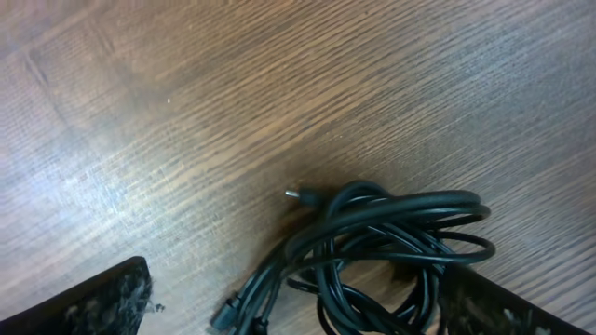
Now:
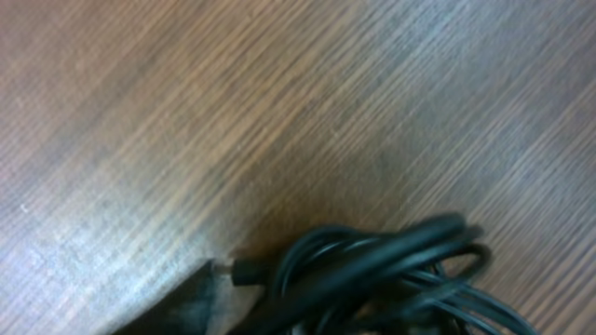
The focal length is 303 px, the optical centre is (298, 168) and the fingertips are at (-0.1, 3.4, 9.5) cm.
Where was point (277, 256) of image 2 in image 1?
[328, 192]
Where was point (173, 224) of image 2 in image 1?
[264, 145]
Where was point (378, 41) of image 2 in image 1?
[450, 60]
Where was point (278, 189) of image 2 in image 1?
[345, 143]
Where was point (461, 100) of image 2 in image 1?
[497, 122]
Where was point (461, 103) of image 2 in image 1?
[496, 125]
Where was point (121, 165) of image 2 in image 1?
[242, 91]
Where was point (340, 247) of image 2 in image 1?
[370, 199]
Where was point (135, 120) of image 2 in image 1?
[262, 62]
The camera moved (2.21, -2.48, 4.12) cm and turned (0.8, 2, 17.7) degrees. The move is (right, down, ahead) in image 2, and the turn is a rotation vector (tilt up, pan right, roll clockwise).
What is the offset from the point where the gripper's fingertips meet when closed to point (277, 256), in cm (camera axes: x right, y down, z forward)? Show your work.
In image 1: (328, 192)
Lens distortion: small
Without the rotation = (328, 192) rotated by (-0.8, -2, -17.7) degrees = (324, 187)
Shift in y = 187 - 256 = -69 px
Pixels from centre = 187 - 168 = 19 px
Depth = (focal length · move down - pixels from centre · move ahead) / shift = (303 · (-2.48) - 19 · 4.12) / (-69) = (-751.44 - 78.28) / (-69) = -829.72 / (-69) = 12.0 cm
Right of the camera = (x - centre x) · depth / focal length = (277 - 298) · 12.0 / 303 = -0.8 cm
Down from the camera = (y - centre y) · depth / focal length = (256 - 168) · 12.0 / 303 = 3.5 cm
Offset = (right, down, depth) - fingertips = (-0.8, 3.5, 12.0) - (-0.1, 3.4, 9.5) = (-0.7, 0.1, 2.5) cm
Would closing now pinch that exact spot? no
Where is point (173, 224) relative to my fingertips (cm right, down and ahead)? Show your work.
In image 1: (264, 145)
Lens distortion: small
Without the rotation = (264, 145) rotated by (-0.8, -2, -17.7) degrees = (249, 162)
Shift in x = 249 - 173 = 76 px
Pixels from centre = 249 - 298 = -49 px
Depth = (focal length · move right - pixels from centre · move ahead) / shift = (303 · 2.21 - (-49) · 4.12) / 76 = (669.63 - (-201.88)) / 76 = 871.51 / 76 = 11.5 cm
Right of the camera = (x - centre x) · depth / focal length = (173 - 298) · 11.5 / 303 = -4.7 cm
Down from the camera = (y - centre y) · depth / focal length = (224 - 168) · 11.5 / 303 = 2.1 cm
Offset = (right, down, depth) - fingertips = (-4.7, 2.1, 11.5) - (-0.1, 3.4, 9.5) = (-4.6, -1.3, 2.0) cm
Would closing now pinch that exact spot? no
